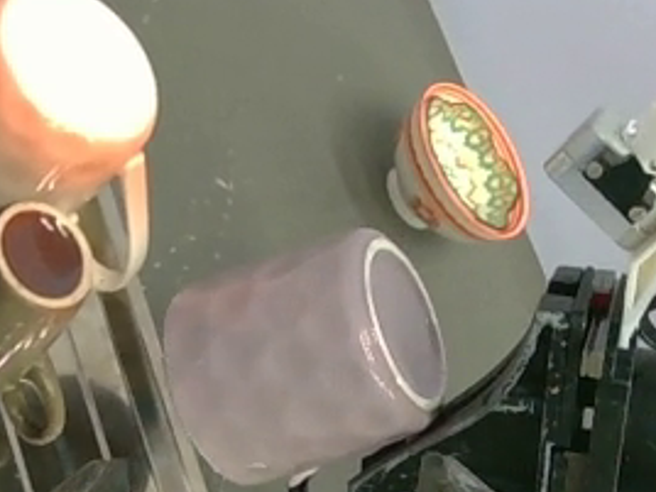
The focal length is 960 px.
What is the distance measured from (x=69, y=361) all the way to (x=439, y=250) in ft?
1.09

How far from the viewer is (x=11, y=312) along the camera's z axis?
327 millimetres

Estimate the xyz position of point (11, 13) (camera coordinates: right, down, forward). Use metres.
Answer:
(-0.122, -0.089, 0.371)

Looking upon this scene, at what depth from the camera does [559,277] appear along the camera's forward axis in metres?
0.36

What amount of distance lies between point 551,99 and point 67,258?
58.1 centimetres

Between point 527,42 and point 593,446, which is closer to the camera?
point 593,446

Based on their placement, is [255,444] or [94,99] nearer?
[255,444]

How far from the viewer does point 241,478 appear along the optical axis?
373 millimetres

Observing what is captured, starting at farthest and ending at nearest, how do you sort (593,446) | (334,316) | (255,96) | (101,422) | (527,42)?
(527,42) > (255,96) > (101,422) > (334,316) > (593,446)

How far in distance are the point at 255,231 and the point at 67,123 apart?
20.6 cm

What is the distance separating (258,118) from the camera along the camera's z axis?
607mm

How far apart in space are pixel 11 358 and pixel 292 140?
1.022ft

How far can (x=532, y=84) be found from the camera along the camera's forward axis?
848 mm

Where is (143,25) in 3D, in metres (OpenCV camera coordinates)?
(-0.108, -0.126, 0.565)

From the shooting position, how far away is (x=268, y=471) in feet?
1.20

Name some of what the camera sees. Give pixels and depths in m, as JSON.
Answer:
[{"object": "mug", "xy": [292, 363], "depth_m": 0.345}]

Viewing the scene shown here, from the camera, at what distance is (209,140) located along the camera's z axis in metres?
0.56

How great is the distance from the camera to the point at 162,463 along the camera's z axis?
1.450 feet
